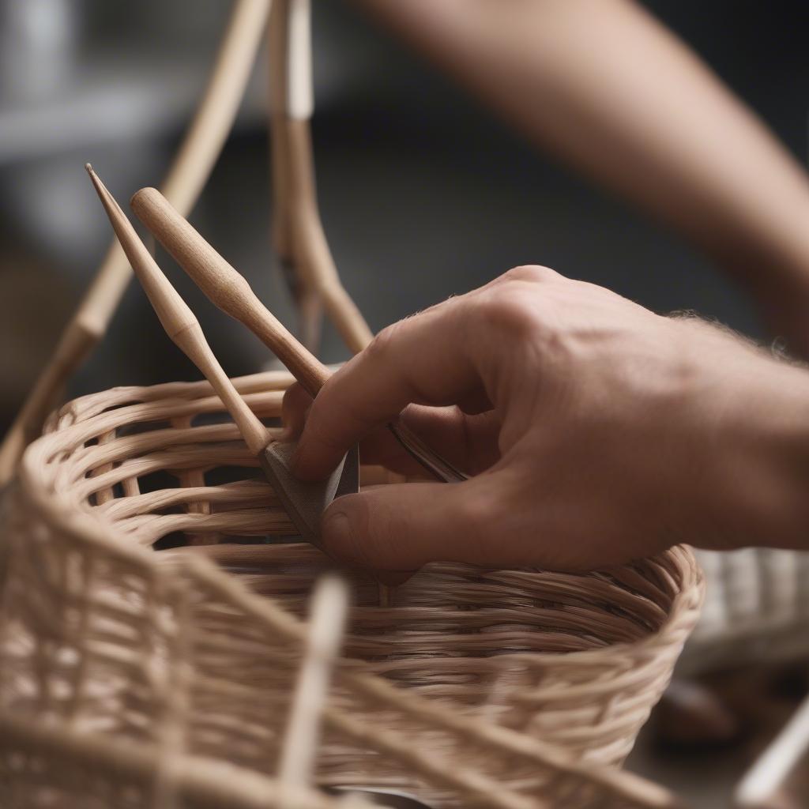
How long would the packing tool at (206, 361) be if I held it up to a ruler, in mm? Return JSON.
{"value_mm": 169}

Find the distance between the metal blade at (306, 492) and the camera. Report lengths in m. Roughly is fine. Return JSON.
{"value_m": 0.60}

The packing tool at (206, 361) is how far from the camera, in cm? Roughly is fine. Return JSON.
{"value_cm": 58}

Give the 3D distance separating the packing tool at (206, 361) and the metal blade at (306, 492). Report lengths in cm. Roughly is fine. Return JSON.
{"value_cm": 6}

